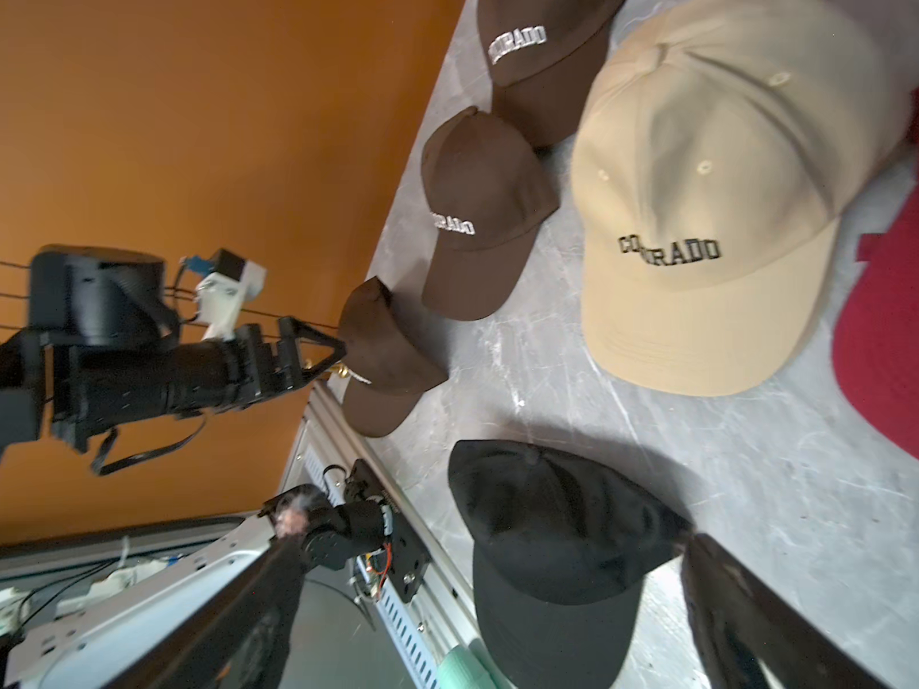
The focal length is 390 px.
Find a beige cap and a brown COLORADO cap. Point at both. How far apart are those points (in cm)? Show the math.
Beige cap: at (747, 108), depth ~ 21.9 cm
Brown COLORADO cap: at (544, 39), depth ~ 41.0 cm
Gap across the image ~ 19.5 cm
Depth gap = 41.0 - 21.9 = 19.1 cm
Distance = sqrt(gap across the image**2 + depth gap**2) = sqrt(19.5**2 + 19.1**2) = 27.3 cm
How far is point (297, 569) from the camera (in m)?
0.094
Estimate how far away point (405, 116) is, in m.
0.655
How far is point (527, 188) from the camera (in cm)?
40.8
